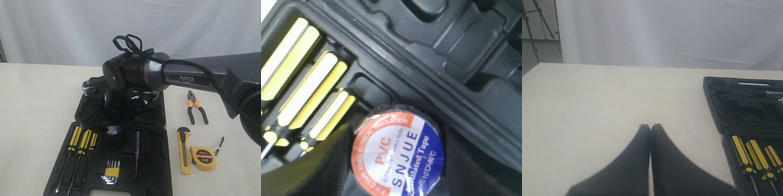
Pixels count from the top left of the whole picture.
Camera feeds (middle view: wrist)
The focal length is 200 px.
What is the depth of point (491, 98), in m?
0.136
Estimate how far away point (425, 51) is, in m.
0.133
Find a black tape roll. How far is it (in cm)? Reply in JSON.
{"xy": [395, 153], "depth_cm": 10.5}
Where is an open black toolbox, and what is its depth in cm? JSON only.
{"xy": [456, 53], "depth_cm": 15.3}
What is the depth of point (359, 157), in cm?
10.6
